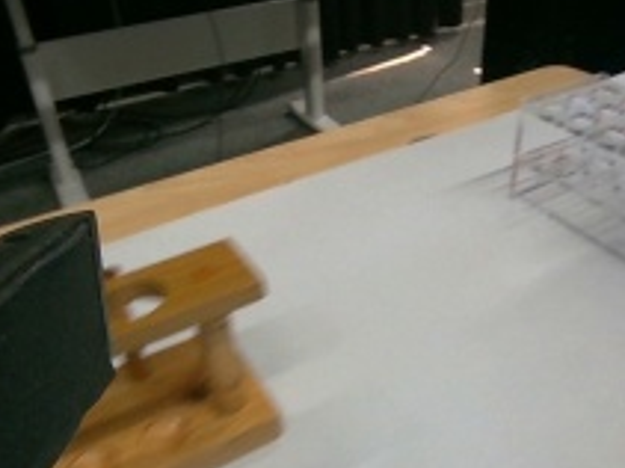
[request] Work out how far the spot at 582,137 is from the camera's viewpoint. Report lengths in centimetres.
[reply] 37 cm
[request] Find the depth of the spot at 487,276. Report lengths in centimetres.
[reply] 37 cm
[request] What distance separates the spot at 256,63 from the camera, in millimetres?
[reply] 2355 mm
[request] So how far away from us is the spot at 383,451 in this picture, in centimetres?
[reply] 28 cm
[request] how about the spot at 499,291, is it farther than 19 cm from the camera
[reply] Yes
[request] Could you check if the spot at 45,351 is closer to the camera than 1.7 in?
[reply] No
